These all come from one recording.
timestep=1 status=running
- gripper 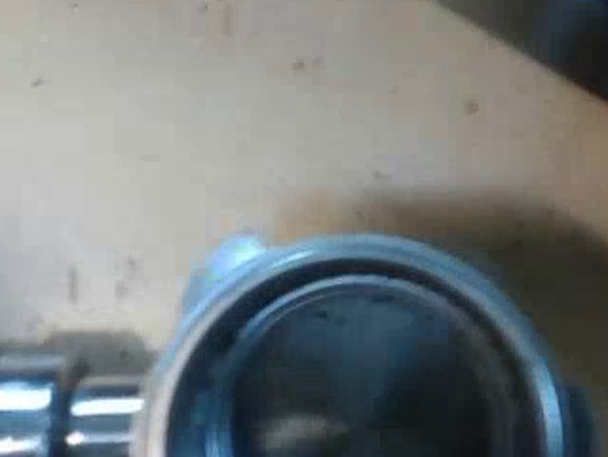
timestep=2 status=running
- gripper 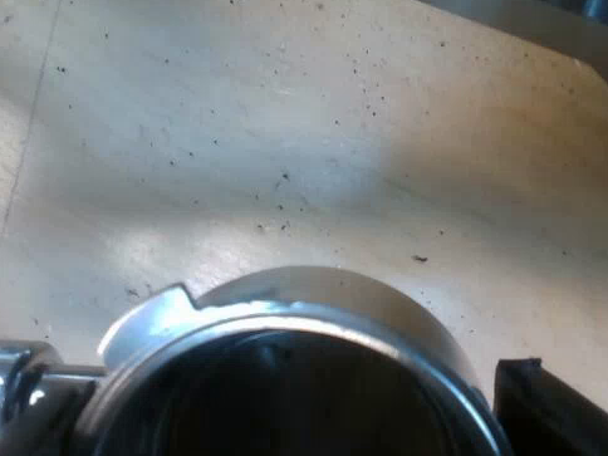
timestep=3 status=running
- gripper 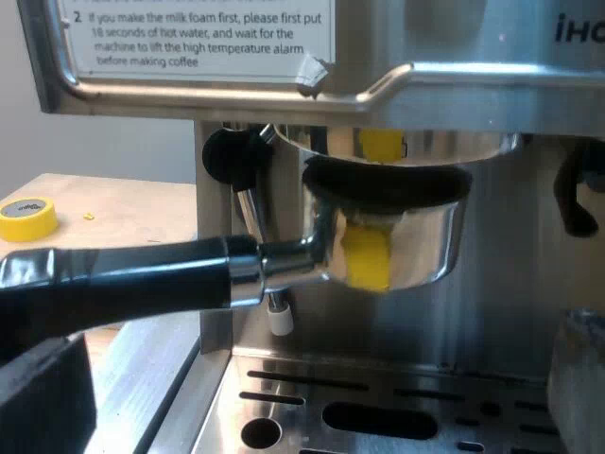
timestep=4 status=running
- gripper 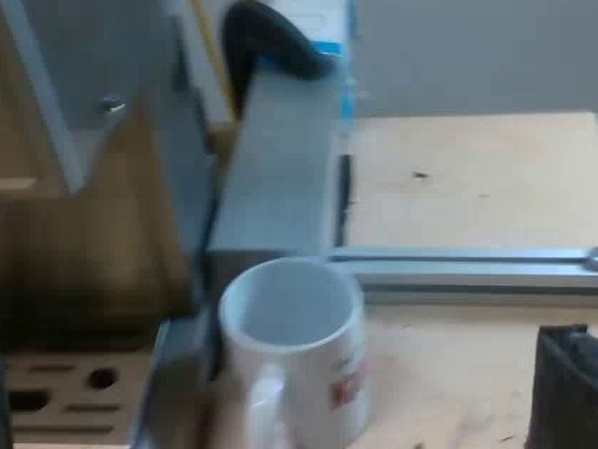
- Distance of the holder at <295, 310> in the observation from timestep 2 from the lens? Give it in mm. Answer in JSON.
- {"answer_mm": 96}
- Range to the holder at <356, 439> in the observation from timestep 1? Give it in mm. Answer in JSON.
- {"answer_mm": 178}
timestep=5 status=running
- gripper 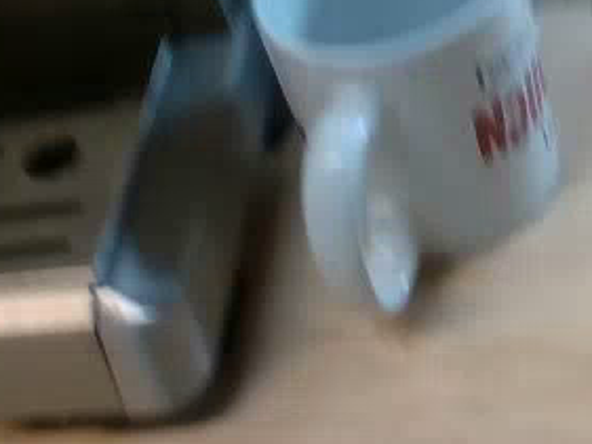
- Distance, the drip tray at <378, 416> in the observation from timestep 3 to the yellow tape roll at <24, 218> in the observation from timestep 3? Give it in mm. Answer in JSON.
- {"answer_mm": 413}
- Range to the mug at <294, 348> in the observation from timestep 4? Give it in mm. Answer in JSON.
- {"answer_mm": 457}
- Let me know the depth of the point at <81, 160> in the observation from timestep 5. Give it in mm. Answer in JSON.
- {"answer_mm": 413}
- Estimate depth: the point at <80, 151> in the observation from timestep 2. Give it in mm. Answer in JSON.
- {"answer_mm": 272}
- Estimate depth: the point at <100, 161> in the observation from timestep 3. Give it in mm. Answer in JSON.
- {"answer_mm": 747}
